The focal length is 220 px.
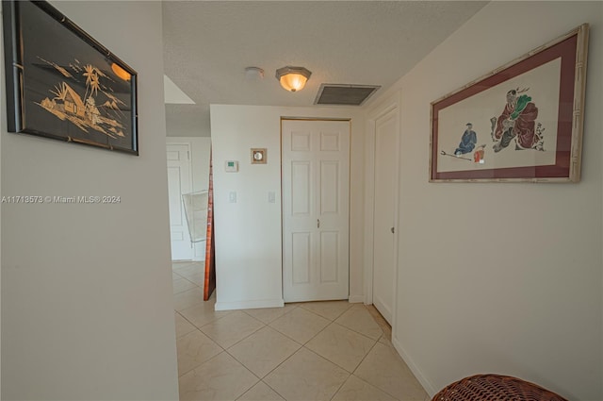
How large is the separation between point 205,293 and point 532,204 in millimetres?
2986

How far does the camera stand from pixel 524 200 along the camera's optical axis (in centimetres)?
90

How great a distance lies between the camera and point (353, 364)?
176cm

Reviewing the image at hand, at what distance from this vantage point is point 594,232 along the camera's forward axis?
0.71 meters

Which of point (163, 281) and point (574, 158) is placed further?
point (163, 281)

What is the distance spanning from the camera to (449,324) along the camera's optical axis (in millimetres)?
1321

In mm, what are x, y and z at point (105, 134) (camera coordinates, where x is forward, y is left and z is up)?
(740, 648, 218)

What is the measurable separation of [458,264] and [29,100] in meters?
1.79

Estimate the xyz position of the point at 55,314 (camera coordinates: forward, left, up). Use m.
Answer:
(0.61, 0.67, -0.31)

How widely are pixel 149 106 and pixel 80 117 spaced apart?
1.22 feet

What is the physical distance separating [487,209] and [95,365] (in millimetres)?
1671

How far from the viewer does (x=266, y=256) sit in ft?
8.42

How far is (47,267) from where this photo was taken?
591 mm

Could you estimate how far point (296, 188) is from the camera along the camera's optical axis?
8.51 ft

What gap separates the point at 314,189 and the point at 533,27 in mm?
1968

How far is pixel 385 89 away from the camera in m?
2.01

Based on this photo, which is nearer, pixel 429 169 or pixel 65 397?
pixel 65 397

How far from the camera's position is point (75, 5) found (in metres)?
0.65

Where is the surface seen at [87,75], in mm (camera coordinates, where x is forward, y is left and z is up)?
(673, 643, 376)

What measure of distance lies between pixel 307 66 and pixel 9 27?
1.42 meters

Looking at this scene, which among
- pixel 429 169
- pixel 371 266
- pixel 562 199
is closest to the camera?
pixel 562 199

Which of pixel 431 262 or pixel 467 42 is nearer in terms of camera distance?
pixel 467 42

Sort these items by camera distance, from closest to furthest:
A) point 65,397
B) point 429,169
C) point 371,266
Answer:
point 65,397 < point 429,169 < point 371,266
